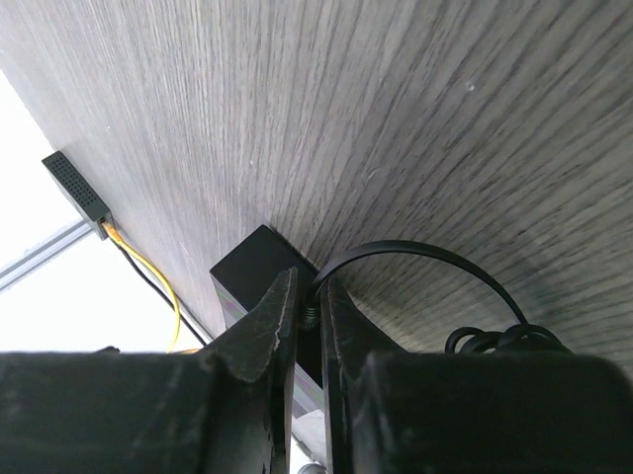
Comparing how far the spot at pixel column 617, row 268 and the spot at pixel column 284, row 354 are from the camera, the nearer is the spot at pixel column 617, row 268.
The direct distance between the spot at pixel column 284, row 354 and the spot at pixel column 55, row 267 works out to 81.9 cm.
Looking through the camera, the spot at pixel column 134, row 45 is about 15.2 cm away.
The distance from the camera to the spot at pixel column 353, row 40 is 7.7 cm.
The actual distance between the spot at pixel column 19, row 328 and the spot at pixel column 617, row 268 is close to 87.0 cm.
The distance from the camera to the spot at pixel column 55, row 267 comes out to 76.9 cm.
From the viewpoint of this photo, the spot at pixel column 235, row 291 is 15.5 cm away.
